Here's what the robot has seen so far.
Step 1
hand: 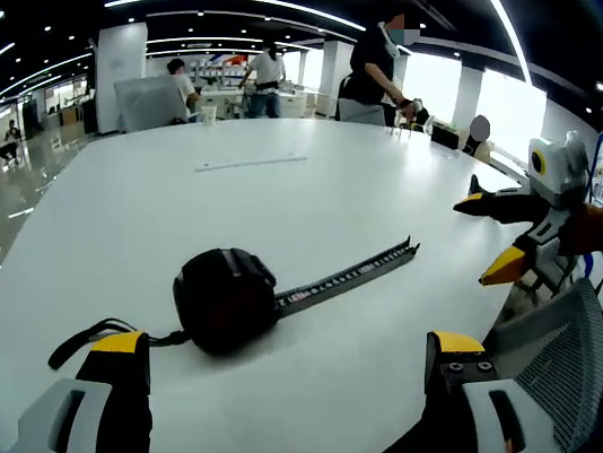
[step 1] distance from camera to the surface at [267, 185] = 489 mm.
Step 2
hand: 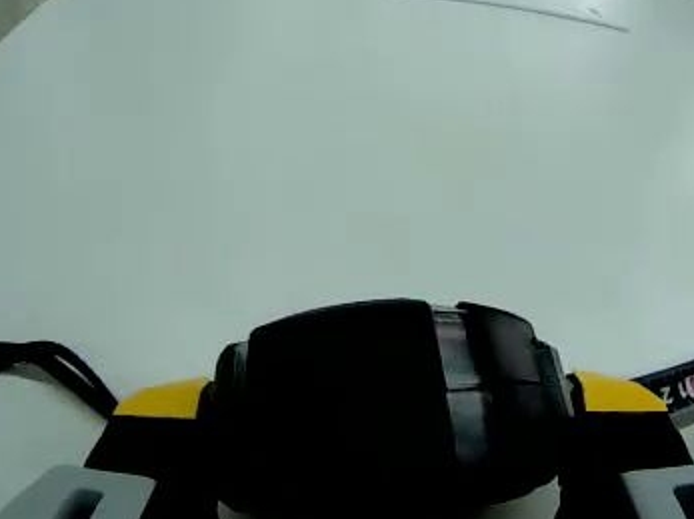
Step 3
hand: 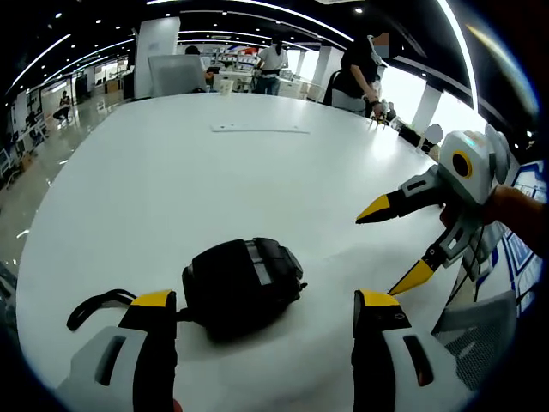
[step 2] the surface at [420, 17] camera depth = 349 mm.
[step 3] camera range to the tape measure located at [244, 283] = 94 mm.
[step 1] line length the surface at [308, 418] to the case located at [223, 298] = 127 mm.
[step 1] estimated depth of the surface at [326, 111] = 5496 mm.
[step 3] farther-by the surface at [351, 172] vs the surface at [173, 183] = 142 mm.
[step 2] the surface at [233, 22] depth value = 331 mm.
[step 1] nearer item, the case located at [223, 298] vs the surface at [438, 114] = The case located at [223, 298].
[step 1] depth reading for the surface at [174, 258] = 285 mm.
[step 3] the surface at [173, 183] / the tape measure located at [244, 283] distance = 244 mm.
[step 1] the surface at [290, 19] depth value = 3736 mm.
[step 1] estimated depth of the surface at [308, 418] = 153 mm.
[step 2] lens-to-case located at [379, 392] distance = 70 mm.
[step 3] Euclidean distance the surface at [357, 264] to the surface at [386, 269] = 56 mm.
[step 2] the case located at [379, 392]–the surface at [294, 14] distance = 369 mm.
